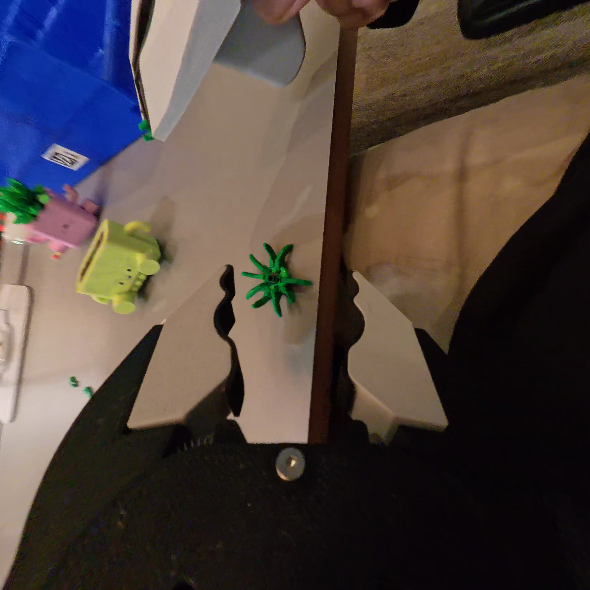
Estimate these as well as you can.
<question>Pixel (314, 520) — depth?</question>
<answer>roughly 4.3 cm</answer>
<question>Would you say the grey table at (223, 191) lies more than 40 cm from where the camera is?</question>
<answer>no</answer>
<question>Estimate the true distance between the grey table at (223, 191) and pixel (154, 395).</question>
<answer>roughly 17.1 cm</answer>
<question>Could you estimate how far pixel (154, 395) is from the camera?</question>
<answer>roughly 6.7 cm</answer>
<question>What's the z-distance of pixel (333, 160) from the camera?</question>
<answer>roughly 15.7 cm</answer>
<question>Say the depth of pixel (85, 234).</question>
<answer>roughly 30.0 cm</answer>
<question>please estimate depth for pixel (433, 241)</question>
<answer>roughly 15.8 cm</answer>
